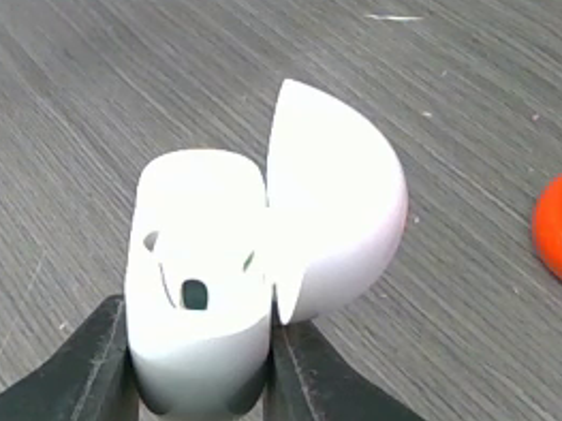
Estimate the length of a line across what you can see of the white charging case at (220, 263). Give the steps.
True size ≈ 4.8 cm
Edges: (130, 356), (364, 118)
Apparent size = sqrt((364 - 130)^2 + (356 - 118)^2) = 334 px
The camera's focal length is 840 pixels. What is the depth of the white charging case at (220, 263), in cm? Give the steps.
Depth = focal length * true size / apparent size = 840 * 4.8 / 334 = 12.1 cm
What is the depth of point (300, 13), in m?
0.390
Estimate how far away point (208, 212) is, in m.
0.124
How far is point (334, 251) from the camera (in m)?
0.108
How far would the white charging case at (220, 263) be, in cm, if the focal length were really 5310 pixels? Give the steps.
Depth = focal length * true size / apparent size = 5310 * 4.8 / 334 = 76.3 cm
